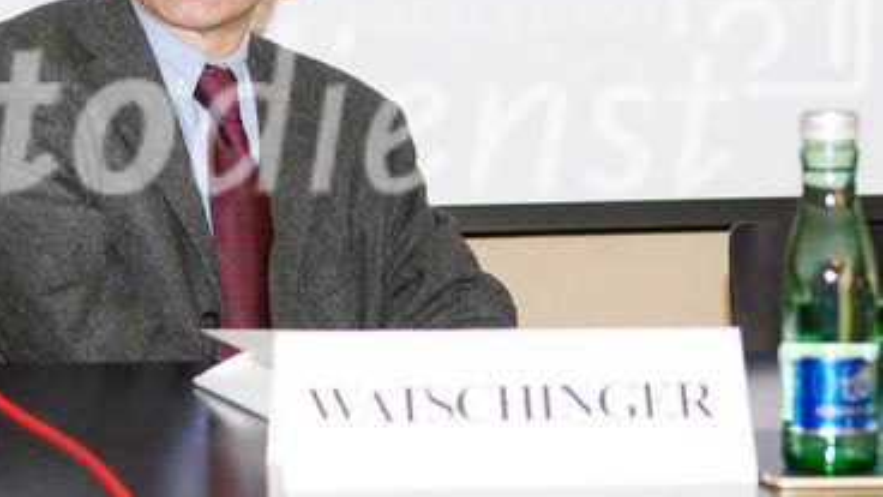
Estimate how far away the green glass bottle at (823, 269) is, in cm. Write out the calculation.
Endpoints: (830, 109), (828, 474)
Actual size: about 17.9 cm
Apparent size = sqrt((830 - 828)^2 + (474 - 109)^2) = 365 px
Focal length: about 3570 px
Distance from the camera = focal length * actual size / apparent size = 3570 * 17.9 / 365 = 175.1 cm
